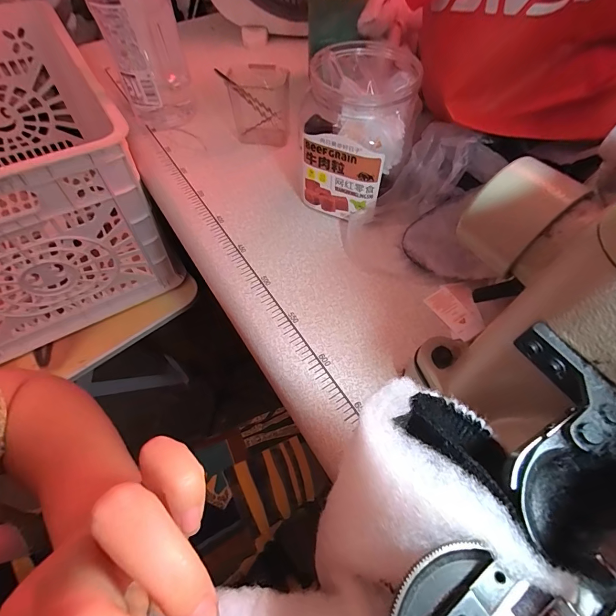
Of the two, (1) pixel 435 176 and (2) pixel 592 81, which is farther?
(1) pixel 435 176

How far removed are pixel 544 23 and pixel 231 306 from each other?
12.66 inches

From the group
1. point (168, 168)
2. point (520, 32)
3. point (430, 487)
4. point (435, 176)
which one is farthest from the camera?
point (168, 168)

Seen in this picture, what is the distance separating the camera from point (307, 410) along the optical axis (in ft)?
0.934

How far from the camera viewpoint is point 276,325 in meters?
0.317

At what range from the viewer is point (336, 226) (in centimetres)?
38.2

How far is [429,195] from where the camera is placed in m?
0.354

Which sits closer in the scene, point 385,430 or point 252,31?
point 385,430

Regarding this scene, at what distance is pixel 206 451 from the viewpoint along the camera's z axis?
433 millimetres

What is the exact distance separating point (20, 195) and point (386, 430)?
0.444 metres

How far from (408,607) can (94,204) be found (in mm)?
482

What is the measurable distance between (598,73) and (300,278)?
27.1 centimetres

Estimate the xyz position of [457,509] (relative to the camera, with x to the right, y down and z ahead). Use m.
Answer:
(0.048, 0.064, 0.111)

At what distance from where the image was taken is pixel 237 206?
1.309 ft

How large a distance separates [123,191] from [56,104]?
0.458 m

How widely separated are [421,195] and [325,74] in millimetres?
147

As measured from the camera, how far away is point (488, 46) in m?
0.251

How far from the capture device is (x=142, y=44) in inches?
18.16

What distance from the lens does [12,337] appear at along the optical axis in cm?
51.2

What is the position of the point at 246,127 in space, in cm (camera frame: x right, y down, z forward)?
(-8.2, -24.1, 46.2)

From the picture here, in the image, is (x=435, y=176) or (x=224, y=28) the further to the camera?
(x=224, y=28)

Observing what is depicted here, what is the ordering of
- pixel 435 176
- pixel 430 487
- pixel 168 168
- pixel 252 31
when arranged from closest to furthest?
pixel 430 487, pixel 435 176, pixel 168 168, pixel 252 31

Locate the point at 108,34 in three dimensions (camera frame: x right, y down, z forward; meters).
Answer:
(-0.219, -0.301, 0.381)
